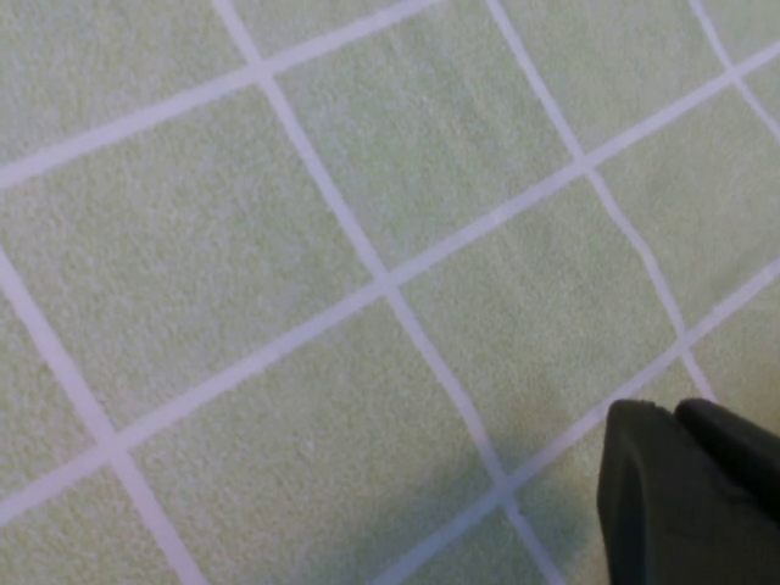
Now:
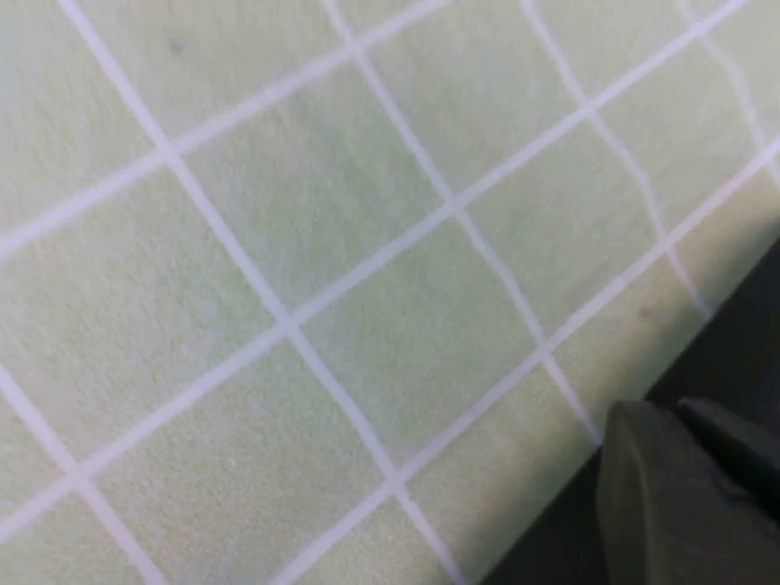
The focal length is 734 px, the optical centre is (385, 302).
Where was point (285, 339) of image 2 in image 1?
[382, 300]
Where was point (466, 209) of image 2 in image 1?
[598, 169]
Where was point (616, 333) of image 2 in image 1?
[768, 334]
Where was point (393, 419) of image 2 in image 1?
[504, 412]
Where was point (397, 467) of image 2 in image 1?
[508, 471]
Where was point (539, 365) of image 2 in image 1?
[677, 361]
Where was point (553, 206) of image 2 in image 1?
[698, 178]
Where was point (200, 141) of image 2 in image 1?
[295, 59]
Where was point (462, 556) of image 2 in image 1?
out of view
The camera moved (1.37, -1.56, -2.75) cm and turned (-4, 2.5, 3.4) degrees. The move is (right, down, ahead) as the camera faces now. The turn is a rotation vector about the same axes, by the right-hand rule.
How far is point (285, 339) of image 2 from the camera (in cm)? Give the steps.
In image 1: (382, 300)
Lens distortion: small
With the camera's turn undone = (382, 300) rotated by (4, -2.5, -3.4) degrees = (348, 250)
Parallax in y = 250 - 339 = -89 px
Pixels from centre = 250 - 302 = -52 px
Depth = (focal length * move down - pixels from centre * move ahead) / parallax = (734 * (-1.56) - (-52) * (-2.75)) / (-89) = (-1145.04 - 143) / (-89) = -1288.04 / (-89) = 14.5 cm
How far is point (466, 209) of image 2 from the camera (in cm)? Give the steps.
In image 1: (598, 169)
Lens distortion: small
With the camera's turn undone = (598, 169) rotated by (4, -2.5, -3.4) degrees = (557, 106)
Parallax in y = 106 - 209 = -103 px
Pixels from centre = 106 - 302 = -196 px
Depth = (focal length * move down - pixels from centre * move ahead) / parallax = (734 * (-1.56) - (-196) * (-2.75)) / (-103) = (-1145.04 - 539) / (-103) = -1684.04 / (-103) = 16.3 cm
